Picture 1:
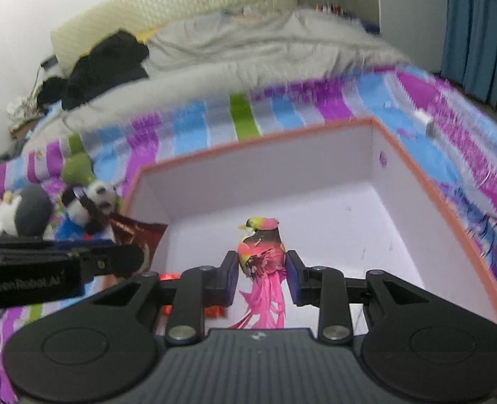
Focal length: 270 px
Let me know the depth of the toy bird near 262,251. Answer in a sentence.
In this image, the depth of the toy bird near 262,251 is roughly 15.1 centimeters.

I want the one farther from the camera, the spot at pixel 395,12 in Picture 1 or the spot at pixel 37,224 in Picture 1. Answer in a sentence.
Comparing the spot at pixel 37,224 in Picture 1 and the spot at pixel 395,12 in Picture 1, the more distant object is the spot at pixel 395,12 in Picture 1.

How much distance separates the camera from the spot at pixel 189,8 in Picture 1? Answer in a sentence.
Judging by eye, the spot at pixel 189,8 in Picture 1 is 138.1 centimeters from the camera.

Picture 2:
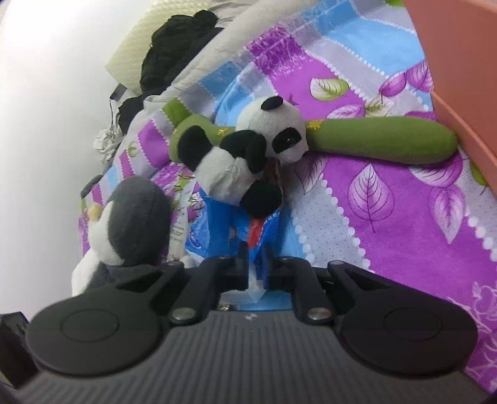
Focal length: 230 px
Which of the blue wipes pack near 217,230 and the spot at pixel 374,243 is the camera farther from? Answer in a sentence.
Of the blue wipes pack near 217,230 and the spot at pixel 374,243, the one sitting further away is the blue wipes pack near 217,230.

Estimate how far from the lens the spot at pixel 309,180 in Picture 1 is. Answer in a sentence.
The scene depth at the spot at pixel 309,180 in Picture 1 is 38.0 centimeters.

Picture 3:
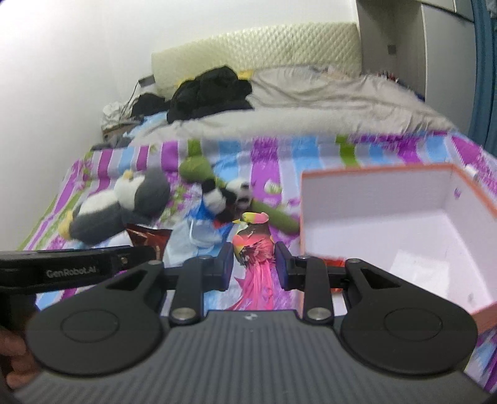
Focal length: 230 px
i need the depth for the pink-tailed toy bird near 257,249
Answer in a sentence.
The distance between the lens and the pink-tailed toy bird near 257,249 is 14.9 centimeters.

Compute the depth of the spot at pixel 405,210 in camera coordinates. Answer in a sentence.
The image puts the spot at pixel 405,210 at a depth of 40.3 centimeters.

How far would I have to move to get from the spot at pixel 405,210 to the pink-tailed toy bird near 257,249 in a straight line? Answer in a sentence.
The segment joining the spot at pixel 405,210 and the pink-tailed toy bird near 257,249 has a length of 40.6 centimeters.

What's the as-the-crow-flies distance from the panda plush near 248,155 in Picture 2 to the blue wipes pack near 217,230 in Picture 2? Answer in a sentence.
A straight line from the panda plush near 248,155 in Picture 2 to the blue wipes pack near 217,230 in Picture 2 would be 6.5 centimeters long.

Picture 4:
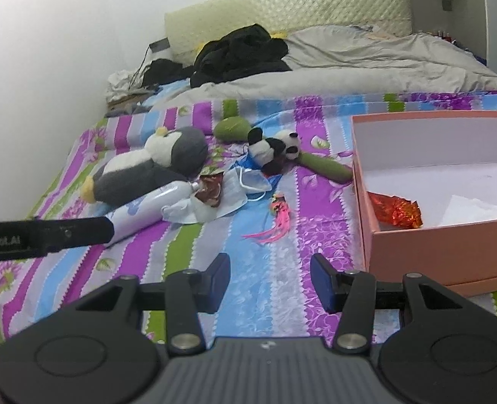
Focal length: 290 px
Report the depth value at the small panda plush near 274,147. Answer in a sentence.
From where the picture was taken, the small panda plush near 274,147 is about 55.2 centimeters away.

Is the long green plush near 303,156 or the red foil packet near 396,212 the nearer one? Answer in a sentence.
In the comparison between the long green plush near 303,156 and the red foil packet near 396,212, the closer to the camera is the red foil packet.

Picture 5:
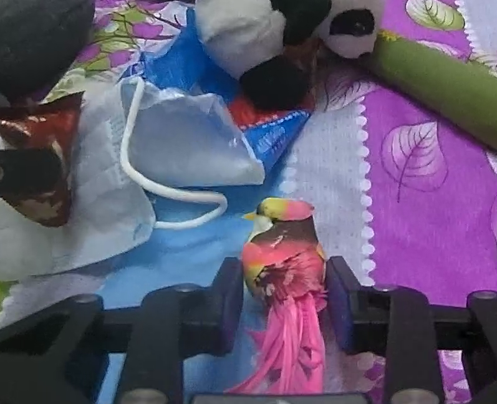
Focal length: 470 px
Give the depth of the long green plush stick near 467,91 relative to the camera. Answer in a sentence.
The long green plush stick near 467,91 sits 21.0 centimeters from the camera.

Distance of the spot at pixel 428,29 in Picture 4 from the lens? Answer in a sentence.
Along the camera's viewing axis, the spot at pixel 428,29 in Picture 4 is 149.3 centimeters out.

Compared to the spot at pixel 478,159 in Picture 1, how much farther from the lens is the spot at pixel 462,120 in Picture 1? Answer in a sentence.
Depth-wise, the spot at pixel 462,120 in Picture 1 exceeds the spot at pixel 478,159 in Picture 1 by 5.3 centimeters.

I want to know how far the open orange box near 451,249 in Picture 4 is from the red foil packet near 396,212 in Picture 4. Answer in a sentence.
The 3D distance between the open orange box near 451,249 in Picture 4 and the red foil packet near 396,212 in Picture 4 comes to 16.1 centimeters.

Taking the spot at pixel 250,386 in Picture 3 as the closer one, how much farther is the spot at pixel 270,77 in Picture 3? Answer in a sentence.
The additional distance from the camera to the spot at pixel 270,77 in Picture 3, beyond the spot at pixel 250,386 in Picture 3, is 101.0 centimeters.

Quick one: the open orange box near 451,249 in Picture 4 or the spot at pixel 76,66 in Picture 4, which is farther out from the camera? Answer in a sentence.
Of the spot at pixel 76,66 in Picture 4 and the open orange box near 451,249 in Picture 4, the one farther from the camera is the spot at pixel 76,66 in Picture 4.

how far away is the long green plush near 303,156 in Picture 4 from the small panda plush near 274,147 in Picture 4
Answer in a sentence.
Measured point to point, the small panda plush near 274,147 in Picture 4 and the long green plush near 303,156 in Picture 4 are 6.3 centimeters apart.

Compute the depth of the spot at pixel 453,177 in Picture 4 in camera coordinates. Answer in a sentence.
The depth of the spot at pixel 453,177 in Picture 4 is 42.0 centimeters.

